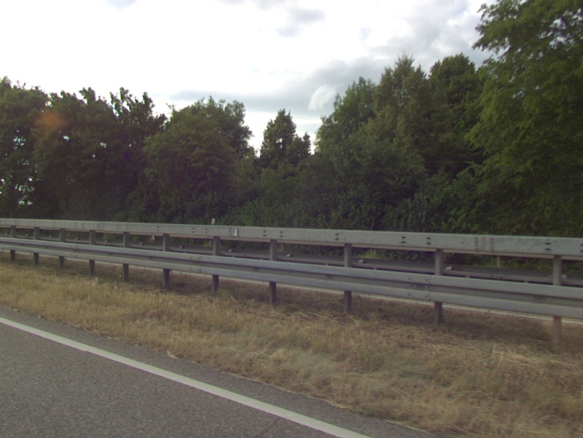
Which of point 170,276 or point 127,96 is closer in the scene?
point 170,276

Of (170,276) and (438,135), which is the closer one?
(170,276)

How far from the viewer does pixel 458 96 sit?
37.2m

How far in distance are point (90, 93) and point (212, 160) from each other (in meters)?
12.9

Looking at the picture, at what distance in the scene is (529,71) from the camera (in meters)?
16.3

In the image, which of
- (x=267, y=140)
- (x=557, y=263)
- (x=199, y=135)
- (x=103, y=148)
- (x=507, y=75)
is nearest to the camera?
(x=557, y=263)

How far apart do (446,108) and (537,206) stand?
12.9 m

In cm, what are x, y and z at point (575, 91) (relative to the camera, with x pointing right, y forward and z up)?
(795, 1592, 351)

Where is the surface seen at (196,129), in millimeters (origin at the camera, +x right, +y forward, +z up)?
(-4965, 27439, 4511)

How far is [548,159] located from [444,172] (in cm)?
1084

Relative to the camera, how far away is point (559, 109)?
17.4 meters

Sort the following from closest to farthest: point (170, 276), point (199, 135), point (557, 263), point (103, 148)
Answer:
point (557, 263)
point (170, 276)
point (199, 135)
point (103, 148)

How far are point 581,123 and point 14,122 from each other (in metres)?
33.9

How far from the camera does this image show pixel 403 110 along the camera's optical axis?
3203 cm

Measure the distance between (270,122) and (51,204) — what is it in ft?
56.2

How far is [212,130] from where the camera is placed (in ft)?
91.0

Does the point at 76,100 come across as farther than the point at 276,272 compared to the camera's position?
Yes

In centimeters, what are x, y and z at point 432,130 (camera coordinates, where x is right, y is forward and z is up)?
(812, 3203, 502)

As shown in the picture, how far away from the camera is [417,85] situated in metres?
31.4

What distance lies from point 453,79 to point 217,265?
33052 millimetres

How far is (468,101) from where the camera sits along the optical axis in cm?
3654

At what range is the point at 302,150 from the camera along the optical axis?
3794cm

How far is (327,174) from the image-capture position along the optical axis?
977 inches
